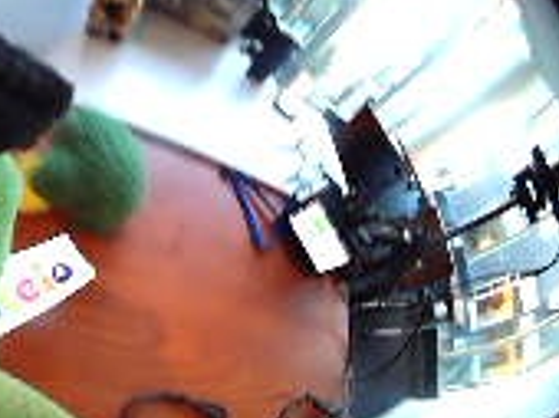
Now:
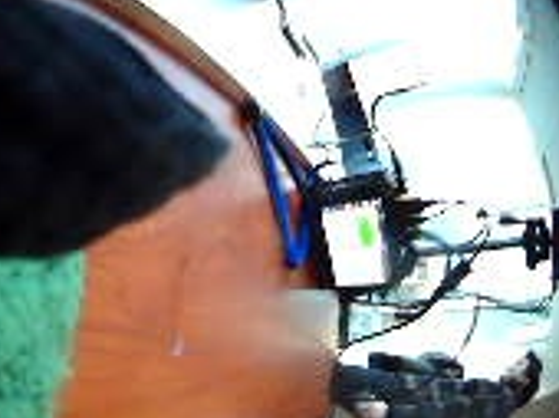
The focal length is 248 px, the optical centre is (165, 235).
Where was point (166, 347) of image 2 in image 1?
[177, 257]
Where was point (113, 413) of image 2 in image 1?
[152, 273]
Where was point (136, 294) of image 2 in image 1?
[166, 234]
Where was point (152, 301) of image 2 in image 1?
[172, 238]
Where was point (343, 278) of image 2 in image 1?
[320, 264]
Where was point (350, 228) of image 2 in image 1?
[309, 223]
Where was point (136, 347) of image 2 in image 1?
[164, 252]
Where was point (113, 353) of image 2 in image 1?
[155, 251]
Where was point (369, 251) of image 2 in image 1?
[325, 235]
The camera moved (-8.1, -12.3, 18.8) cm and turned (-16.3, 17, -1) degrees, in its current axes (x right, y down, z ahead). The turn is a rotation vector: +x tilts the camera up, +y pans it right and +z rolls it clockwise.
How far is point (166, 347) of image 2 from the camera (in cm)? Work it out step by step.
Match in image 1: (177, 257)
Lens distortion: too large to triangulate
Estimated depth ≈ 12.5 cm
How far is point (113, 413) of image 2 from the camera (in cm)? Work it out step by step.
Match in image 1: (152, 273)
Lens distortion: too large to triangulate
Estimated depth ≈ 9.9 cm
